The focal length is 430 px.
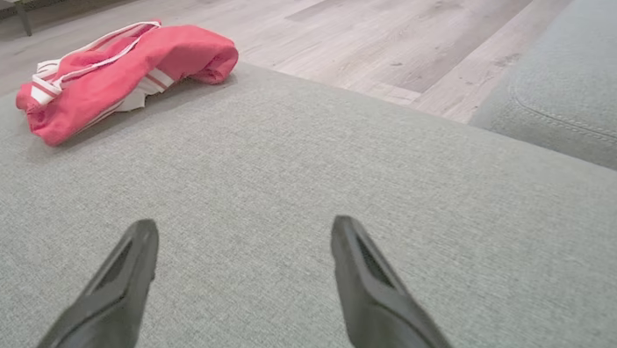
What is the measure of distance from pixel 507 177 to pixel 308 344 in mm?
196

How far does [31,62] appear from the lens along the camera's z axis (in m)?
1.442

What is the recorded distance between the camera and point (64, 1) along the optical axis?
80.32 inches

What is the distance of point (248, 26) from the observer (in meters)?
1.715

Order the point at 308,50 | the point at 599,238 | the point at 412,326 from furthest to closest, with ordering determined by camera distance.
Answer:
the point at 308,50 > the point at 599,238 > the point at 412,326

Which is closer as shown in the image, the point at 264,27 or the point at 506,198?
the point at 506,198

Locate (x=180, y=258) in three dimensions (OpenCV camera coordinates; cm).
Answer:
(-7.4, 4.9, 24.1)

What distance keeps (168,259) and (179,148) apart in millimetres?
119

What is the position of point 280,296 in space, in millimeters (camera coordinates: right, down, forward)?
(-15, 64, 222)

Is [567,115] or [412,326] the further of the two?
[567,115]

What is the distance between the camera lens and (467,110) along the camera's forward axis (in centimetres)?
119.9

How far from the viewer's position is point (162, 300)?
21.8 centimetres

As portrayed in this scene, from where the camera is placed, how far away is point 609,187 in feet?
1.070

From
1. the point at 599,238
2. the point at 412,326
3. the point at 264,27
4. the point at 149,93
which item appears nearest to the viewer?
the point at 412,326

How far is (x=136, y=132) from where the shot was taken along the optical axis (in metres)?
0.356

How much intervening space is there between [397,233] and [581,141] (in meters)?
0.317

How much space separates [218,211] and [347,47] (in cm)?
136.2

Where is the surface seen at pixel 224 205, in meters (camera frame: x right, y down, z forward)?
(-0.055, 0.020, 0.278)

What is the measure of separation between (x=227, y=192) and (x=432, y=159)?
0.153 meters

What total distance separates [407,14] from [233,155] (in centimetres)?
169.0

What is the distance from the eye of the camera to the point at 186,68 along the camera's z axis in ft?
1.352

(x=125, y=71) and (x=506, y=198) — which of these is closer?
(x=506, y=198)

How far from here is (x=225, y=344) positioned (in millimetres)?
200
